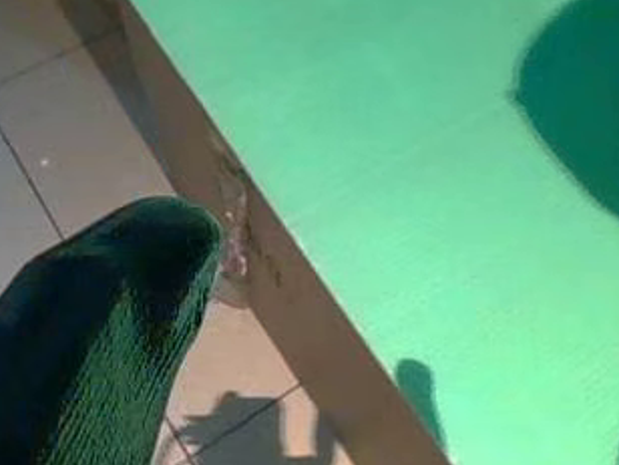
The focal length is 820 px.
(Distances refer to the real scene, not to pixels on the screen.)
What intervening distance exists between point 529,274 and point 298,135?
0.119 metres

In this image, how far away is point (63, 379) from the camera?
6.7 cm

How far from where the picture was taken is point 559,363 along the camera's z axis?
32.9 cm

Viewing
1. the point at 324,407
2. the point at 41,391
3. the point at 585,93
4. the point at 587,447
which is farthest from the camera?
the point at 324,407

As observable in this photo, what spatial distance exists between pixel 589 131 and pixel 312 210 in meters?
0.139

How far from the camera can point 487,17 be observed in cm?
40.3

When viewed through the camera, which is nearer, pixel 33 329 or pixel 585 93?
pixel 33 329

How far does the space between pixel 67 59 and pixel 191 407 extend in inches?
18.01

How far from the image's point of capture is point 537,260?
0.347m

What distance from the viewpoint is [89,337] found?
7.1 centimetres

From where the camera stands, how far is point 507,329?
0.334 metres

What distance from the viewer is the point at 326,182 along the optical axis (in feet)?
1.178

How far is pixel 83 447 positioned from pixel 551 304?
29.4 cm

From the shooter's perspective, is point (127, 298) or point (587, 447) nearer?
point (127, 298)

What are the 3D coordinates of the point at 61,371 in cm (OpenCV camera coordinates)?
(-1.9, 1.1, 6.8)

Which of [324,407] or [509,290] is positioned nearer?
[509,290]

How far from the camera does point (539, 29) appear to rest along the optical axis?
1.318 ft

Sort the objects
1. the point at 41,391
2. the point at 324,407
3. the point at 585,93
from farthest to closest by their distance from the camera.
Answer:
the point at 324,407 > the point at 585,93 > the point at 41,391

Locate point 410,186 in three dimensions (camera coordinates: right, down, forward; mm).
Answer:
(46, -20, 360)

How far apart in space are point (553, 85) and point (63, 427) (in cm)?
35.9

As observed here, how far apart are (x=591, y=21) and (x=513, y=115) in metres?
0.078

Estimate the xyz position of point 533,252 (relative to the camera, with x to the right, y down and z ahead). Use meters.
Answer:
(0.097, 0.009, 0.349)

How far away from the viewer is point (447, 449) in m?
0.314
